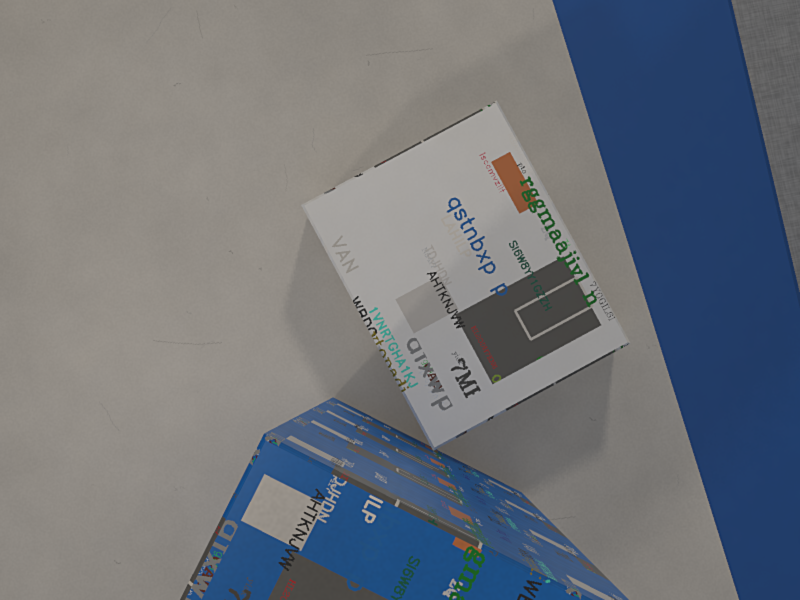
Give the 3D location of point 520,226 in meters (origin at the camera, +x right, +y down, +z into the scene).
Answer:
(0.038, -0.023, 0.347)

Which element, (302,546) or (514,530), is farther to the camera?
(514,530)

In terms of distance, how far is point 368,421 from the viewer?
33.5 centimetres

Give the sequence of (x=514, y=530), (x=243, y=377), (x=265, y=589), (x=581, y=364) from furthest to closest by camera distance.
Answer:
1. (x=243, y=377)
2. (x=581, y=364)
3. (x=514, y=530)
4. (x=265, y=589)

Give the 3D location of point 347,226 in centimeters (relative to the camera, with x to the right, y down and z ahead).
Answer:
(-1.7, -2.3, 34.7)

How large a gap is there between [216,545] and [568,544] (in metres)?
0.107

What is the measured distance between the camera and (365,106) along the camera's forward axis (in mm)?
375

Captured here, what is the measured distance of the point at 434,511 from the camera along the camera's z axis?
0.605 feet

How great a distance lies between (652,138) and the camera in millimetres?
376

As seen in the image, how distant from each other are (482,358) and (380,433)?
0.169 feet

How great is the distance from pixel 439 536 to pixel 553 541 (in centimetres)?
7.6

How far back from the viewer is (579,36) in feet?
1.239

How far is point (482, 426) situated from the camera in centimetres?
36.9

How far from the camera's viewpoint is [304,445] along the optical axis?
0.185m

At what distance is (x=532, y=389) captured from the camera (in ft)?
1.129

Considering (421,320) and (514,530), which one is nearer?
(514,530)

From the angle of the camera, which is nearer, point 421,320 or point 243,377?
point 421,320

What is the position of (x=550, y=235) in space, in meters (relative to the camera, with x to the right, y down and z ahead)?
(0.047, -0.020, 0.347)

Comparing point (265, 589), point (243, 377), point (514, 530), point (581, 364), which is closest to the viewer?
point (265, 589)

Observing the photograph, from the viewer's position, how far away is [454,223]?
1.139 ft

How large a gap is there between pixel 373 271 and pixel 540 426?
79mm

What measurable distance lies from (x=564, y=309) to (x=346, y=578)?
188mm

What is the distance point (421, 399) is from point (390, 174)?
0.235 feet
